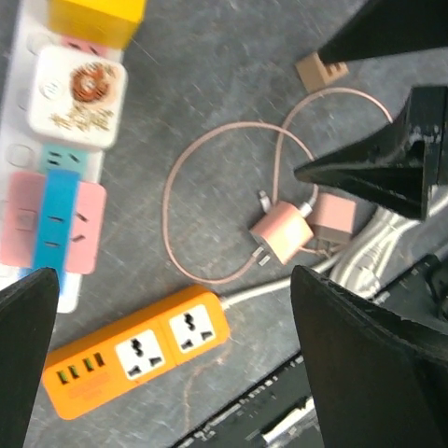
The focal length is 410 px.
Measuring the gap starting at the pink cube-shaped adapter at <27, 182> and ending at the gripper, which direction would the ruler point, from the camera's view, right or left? Right
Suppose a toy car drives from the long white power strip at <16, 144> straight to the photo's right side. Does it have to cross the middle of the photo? Yes
